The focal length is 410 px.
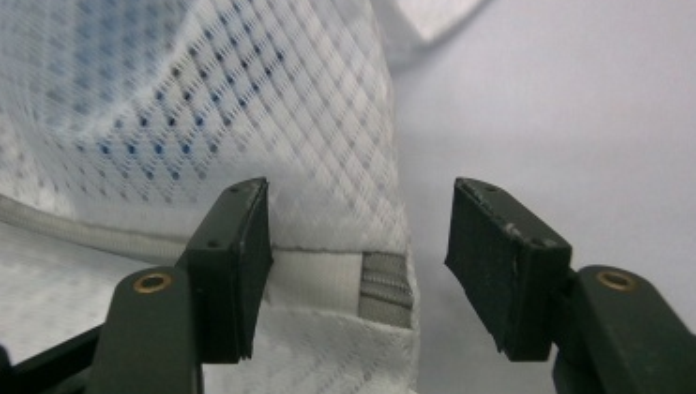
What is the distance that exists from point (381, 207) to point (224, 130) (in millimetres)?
43

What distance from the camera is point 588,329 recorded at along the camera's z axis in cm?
6.1

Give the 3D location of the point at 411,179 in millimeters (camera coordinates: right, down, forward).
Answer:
(21, -6, 138)

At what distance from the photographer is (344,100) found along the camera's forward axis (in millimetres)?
98

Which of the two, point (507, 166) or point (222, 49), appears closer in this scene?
point (222, 49)

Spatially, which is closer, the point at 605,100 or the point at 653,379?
the point at 653,379

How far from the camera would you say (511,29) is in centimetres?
17.1

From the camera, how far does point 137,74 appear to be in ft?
0.331

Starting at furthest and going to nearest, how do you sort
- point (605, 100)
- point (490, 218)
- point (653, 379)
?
point (605, 100) > point (490, 218) > point (653, 379)

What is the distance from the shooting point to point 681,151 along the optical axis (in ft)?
0.425

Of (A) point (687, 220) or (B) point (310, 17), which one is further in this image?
(A) point (687, 220)

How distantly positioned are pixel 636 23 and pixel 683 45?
0.062 feet

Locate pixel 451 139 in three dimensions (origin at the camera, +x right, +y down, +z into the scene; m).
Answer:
(0.037, -0.020, 0.146)

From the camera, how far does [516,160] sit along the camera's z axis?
137 mm

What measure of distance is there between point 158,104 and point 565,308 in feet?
0.320

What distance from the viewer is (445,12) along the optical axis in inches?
7.17

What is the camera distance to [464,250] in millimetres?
92

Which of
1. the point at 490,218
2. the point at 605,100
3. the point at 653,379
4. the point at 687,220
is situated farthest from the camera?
the point at 605,100

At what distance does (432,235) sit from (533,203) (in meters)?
0.034

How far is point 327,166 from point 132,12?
62 millimetres

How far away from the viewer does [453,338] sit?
0.345 ft

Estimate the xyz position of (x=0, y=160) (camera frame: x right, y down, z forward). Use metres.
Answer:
(-0.109, -0.011, 0.124)

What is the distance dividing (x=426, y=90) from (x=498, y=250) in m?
0.097
